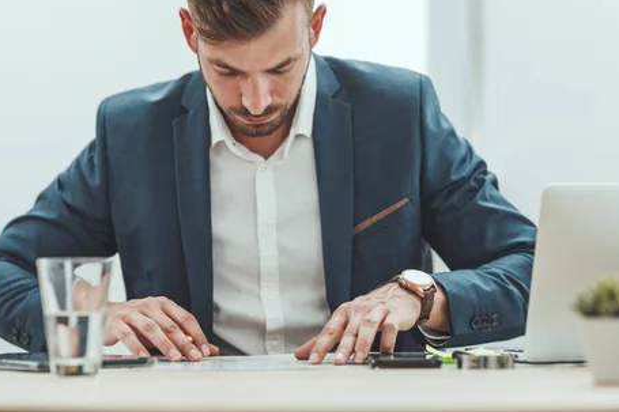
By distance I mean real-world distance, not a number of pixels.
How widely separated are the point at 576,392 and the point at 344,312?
1.89ft

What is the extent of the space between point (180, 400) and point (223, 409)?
8 cm

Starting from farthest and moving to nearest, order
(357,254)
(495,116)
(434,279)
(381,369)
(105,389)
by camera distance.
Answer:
(495,116)
(357,254)
(434,279)
(381,369)
(105,389)

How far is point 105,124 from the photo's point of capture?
2184 millimetres

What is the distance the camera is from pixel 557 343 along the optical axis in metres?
1.36

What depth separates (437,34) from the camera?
2.68 metres

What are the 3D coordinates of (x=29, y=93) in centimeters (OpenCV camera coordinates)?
(-67, -27, 260)

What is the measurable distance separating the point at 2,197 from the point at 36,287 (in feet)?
2.53

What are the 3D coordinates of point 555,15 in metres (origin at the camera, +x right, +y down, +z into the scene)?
(0.57, -0.44, 2.53)

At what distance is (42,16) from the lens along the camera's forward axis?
2598 millimetres

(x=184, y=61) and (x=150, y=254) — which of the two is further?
(x=184, y=61)

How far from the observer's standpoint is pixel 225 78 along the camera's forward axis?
6.34 ft

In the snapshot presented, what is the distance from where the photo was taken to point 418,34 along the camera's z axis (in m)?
2.70

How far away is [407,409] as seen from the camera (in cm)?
83

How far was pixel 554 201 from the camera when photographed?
1277 mm

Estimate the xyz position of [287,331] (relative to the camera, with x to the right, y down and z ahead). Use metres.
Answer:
(-0.04, 0.24, 2.05)

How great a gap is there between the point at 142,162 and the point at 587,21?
110 cm

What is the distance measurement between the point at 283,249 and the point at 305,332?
17 cm

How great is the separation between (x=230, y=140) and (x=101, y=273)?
40.1 inches

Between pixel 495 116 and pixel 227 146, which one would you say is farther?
pixel 495 116

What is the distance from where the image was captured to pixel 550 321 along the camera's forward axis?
53.2 inches

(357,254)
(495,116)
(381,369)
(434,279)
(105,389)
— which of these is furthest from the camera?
(495,116)

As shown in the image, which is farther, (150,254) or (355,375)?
(150,254)
